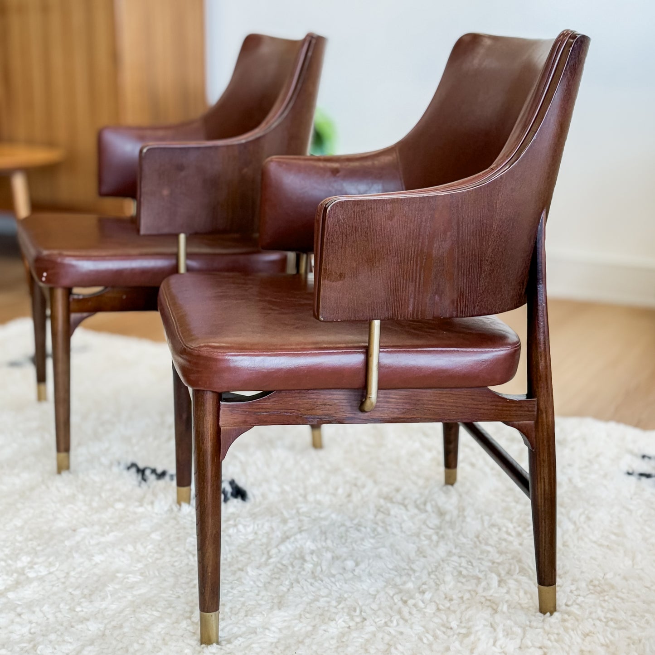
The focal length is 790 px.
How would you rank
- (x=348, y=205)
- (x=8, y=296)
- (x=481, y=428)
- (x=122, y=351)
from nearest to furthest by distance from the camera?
(x=348, y=205) < (x=481, y=428) < (x=122, y=351) < (x=8, y=296)

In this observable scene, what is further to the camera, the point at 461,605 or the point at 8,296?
the point at 8,296

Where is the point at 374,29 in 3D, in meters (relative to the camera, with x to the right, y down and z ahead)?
(0.19, -1.18, 3.14)

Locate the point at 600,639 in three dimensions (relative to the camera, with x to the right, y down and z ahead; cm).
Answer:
(36, 42, 105)

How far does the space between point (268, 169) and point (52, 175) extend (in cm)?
244

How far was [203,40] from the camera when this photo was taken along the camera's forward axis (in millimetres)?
3430

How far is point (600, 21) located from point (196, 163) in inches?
76.2

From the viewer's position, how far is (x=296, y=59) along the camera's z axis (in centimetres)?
152

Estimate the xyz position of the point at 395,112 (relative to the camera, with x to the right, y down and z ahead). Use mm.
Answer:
(272, -867, 3186)

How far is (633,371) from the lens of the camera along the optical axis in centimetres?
220

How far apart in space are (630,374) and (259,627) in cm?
146

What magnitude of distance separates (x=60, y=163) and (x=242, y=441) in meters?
2.15

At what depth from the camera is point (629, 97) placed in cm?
280

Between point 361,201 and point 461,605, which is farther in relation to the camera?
point 461,605

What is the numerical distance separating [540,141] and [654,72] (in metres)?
2.06

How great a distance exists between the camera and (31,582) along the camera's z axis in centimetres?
117

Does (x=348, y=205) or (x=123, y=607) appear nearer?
(x=348, y=205)

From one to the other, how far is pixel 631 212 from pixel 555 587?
82.6 inches

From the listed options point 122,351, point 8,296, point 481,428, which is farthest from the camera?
point 8,296

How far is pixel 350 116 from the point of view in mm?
3275

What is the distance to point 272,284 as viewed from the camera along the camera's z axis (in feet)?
4.06

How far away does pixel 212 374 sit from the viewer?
0.94m

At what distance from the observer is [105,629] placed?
3.49 feet
